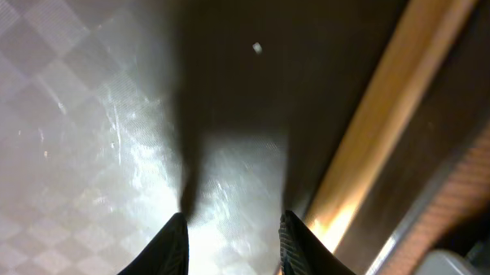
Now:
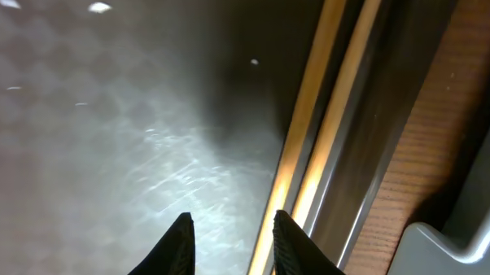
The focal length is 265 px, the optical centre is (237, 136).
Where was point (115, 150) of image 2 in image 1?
[59, 163]
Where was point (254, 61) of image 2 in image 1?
[256, 46]
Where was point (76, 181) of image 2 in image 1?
[10, 201]
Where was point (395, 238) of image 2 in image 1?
[414, 263]
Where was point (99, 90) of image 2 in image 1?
[24, 82]
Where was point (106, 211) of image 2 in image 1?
[57, 235]
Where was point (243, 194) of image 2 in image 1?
[235, 217]
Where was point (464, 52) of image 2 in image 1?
out of view
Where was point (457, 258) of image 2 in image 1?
out of view
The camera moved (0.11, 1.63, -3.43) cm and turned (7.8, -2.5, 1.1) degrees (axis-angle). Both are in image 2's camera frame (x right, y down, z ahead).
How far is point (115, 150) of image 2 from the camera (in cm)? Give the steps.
Same point in image 1: (59, 163)
Lens distortion: small
Without the rotation = (59, 163) rotated by (-7.8, 2.5, -1.1) degrees = (72, 202)
Shift in y = 202 - 150 = 52 px
Pixels from centre = 202 - 136 = 66 px
Depth = (focal length * move down - pixels from centre * move ahead) / shift = (265 * 1.63 - 66 * (-3.43)) / 52 = (431.95 - (-226.38)) / 52 = 658.33 / 52 = 12.7 cm
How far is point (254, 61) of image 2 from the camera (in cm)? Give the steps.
Same point in image 1: (256, 46)
Lens distortion: small
Without the rotation = (256, 46) rotated by (-7.8, 2.5, -1.1) degrees = (265, 84)
Shift in y = 84 - 61 = 23 px
Pixels from centre = 84 - 136 = -52 px
Depth = (focal length * move down - pixels from centre * move ahead) / shift = (265 * 1.63 - (-52) * (-3.43)) / 23 = (431.95 - 178.36) / 23 = 253.59 / 23 = 11.0 cm
